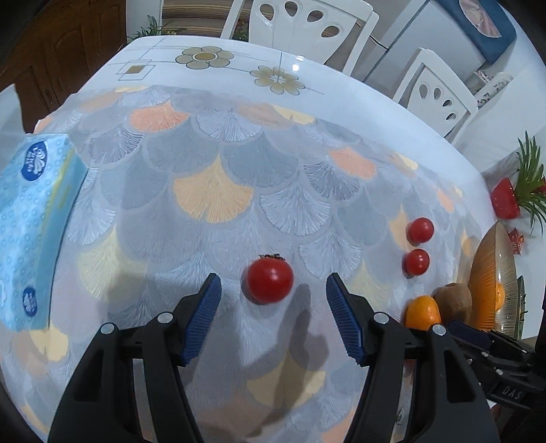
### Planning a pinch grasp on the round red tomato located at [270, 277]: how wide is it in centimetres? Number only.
2.9

